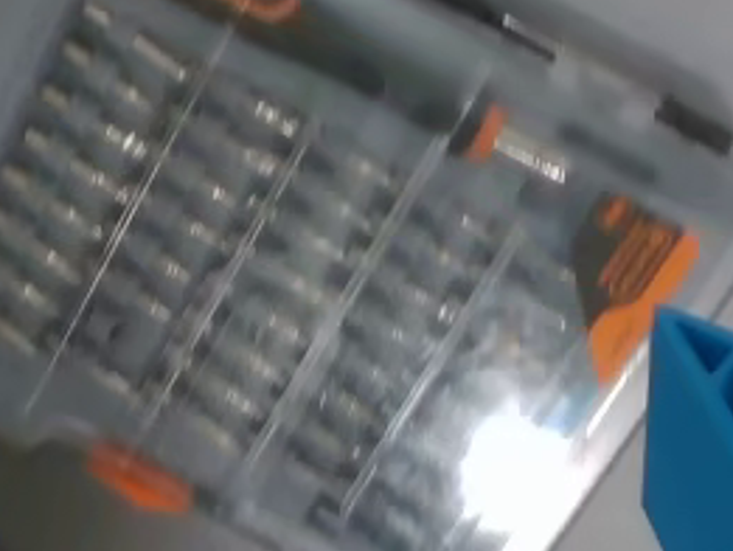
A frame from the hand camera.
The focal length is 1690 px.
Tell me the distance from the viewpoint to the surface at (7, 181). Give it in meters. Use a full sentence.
The surface at (7, 181) is at a depth of 0.362 m.
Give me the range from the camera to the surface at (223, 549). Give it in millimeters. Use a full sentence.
The surface at (223, 549) appears at a camera distance of 416 mm.
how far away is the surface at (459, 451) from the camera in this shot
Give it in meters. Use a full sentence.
The surface at (459, 451) lies at roughly 0.384 m from the camera.
